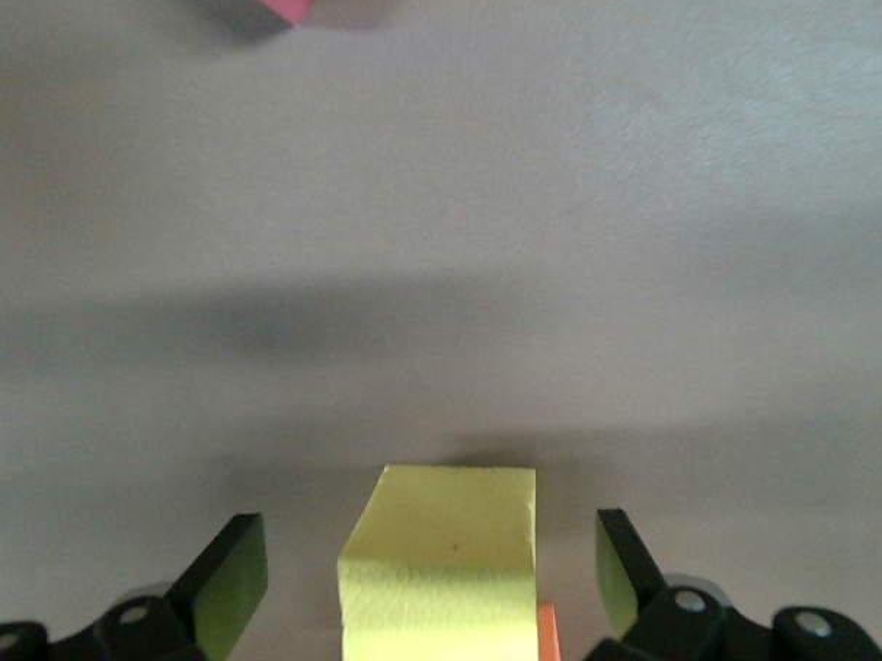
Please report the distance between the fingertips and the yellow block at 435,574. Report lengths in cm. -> 1.5 centimeters, roughly.
